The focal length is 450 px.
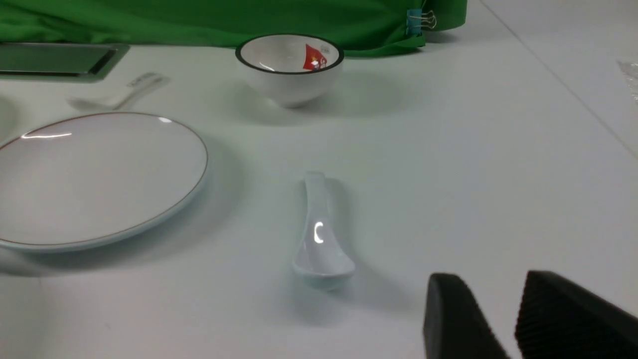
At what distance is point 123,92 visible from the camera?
0.493 metres

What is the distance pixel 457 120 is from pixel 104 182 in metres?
0.349

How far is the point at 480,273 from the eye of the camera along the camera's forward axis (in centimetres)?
31.2

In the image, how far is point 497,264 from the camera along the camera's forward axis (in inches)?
12.59

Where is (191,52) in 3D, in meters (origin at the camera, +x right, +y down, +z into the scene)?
(-0.183, -0.181, 0.607)

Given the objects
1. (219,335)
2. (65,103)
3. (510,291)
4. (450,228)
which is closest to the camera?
(219,335)

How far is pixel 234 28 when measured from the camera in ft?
2.012

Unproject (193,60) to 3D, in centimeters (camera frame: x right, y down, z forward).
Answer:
(-17.4, -16.5, 58.5)

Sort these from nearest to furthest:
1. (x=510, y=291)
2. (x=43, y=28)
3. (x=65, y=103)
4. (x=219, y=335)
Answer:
1. (x=219, y=335)
2. (x=510, y=291)
3. (x=65, y=103)
4. (x=43, y=28)

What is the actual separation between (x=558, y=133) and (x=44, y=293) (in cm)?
47.6

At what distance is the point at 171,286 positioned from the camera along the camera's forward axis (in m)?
0.290

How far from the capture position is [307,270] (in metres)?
0.305

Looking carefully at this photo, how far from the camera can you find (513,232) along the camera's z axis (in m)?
0.347

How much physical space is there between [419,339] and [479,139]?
0.256 meters

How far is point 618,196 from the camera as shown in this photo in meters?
0.392

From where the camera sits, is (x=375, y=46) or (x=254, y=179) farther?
(x=375, y=46)

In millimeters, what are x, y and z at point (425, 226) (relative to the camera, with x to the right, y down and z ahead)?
(75, 30, 349)

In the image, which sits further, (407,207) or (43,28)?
(43,28)

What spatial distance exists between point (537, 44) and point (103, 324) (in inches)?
27.14

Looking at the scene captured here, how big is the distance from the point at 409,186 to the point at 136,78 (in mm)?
353

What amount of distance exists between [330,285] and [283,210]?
85 mm

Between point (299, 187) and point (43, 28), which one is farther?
point (43, 28)

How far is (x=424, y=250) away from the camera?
32.8 centimetres
